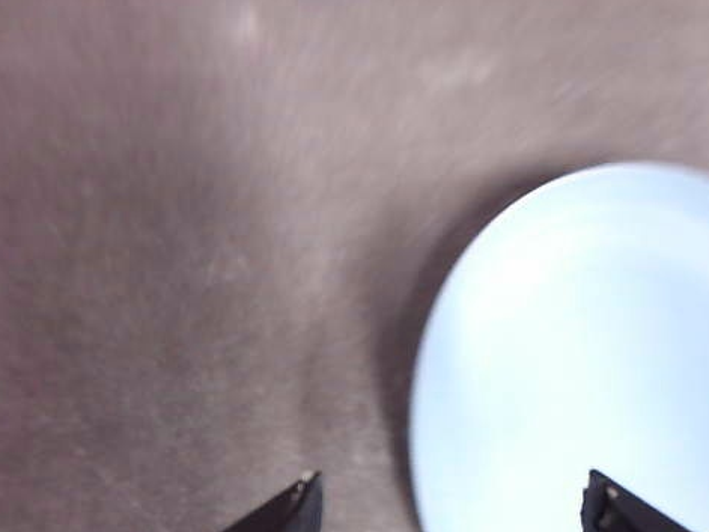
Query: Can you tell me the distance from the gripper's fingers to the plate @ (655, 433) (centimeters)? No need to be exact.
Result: I estimate 14 cm.
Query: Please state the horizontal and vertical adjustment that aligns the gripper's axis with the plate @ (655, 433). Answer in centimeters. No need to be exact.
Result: Move 7 cm right and 4 cm down.
